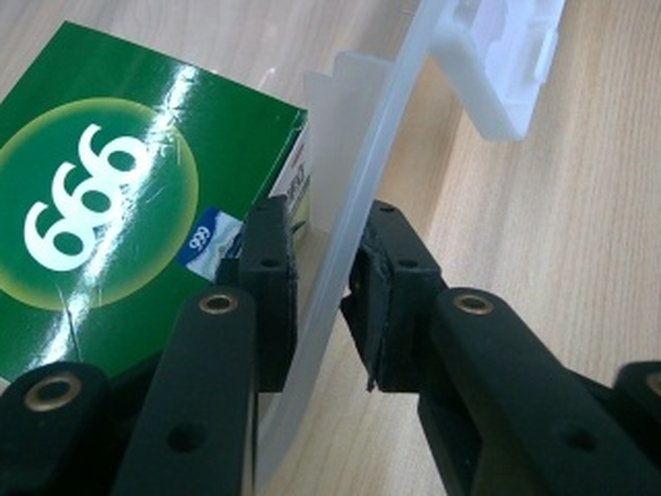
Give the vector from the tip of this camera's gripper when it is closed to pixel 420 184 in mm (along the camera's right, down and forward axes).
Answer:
(37, -33, 80)

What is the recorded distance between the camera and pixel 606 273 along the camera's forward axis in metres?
0.185

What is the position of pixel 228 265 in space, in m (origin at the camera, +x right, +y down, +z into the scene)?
(-0.020, 0.003, 0.086)

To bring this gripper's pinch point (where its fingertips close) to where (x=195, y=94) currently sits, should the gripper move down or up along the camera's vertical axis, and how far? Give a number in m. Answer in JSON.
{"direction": "up", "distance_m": 0.044}

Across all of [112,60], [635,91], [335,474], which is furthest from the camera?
[635,91]

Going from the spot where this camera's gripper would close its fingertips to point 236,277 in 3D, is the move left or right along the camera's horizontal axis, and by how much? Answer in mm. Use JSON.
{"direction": "left", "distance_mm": 18}

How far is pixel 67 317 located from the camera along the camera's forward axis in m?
0.090

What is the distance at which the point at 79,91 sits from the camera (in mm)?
107

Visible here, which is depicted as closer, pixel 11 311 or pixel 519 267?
pixel 11 311

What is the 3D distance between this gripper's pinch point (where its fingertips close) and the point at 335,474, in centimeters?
8.5

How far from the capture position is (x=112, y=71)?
4.28 inches

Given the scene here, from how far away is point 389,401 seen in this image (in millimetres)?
165

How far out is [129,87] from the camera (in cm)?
10.7

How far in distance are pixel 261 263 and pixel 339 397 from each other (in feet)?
0.341

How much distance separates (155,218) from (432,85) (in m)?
0.157

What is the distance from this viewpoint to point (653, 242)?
0.190 meters

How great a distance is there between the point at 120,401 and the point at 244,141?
0.064m

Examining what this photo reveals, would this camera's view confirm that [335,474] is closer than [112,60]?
No

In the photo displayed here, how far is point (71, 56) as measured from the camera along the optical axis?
110mm

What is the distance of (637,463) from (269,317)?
0.168 feet

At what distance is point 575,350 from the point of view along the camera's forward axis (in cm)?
17.5

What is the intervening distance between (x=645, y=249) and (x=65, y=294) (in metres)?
0.207

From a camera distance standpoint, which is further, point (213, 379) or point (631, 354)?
point (631, 354)

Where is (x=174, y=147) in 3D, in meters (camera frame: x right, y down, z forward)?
(-0.037, -0.024, 0.103)

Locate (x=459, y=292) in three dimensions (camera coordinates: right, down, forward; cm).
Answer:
(2.2, 0.7, 7.8)

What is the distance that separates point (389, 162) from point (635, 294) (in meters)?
0.108

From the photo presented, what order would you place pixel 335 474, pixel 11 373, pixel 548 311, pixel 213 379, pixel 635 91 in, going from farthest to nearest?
pixel 635 91, pixel 548 311, pixel 335 474, pixel 11 373, pixel 213 379
